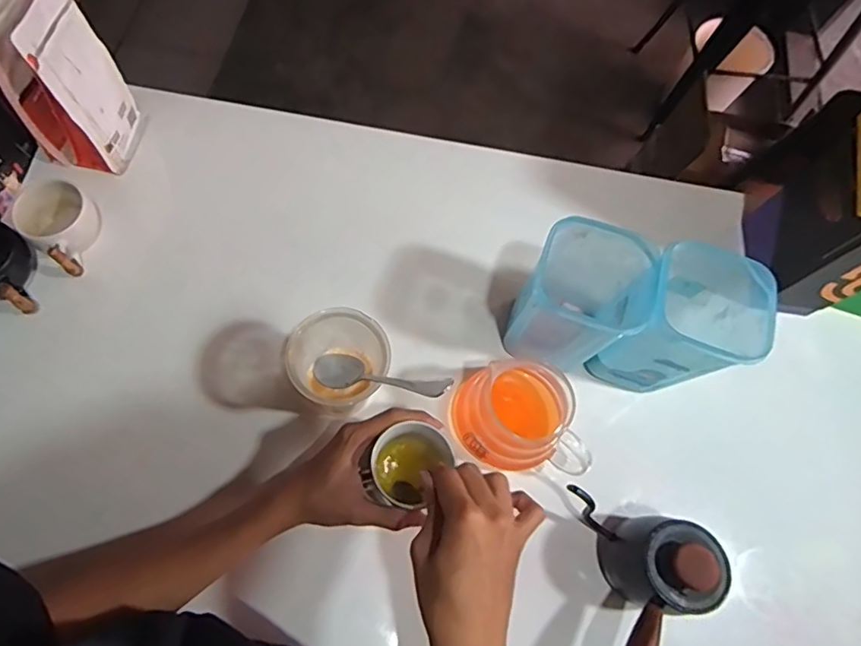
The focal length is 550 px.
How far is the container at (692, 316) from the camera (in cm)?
51.7
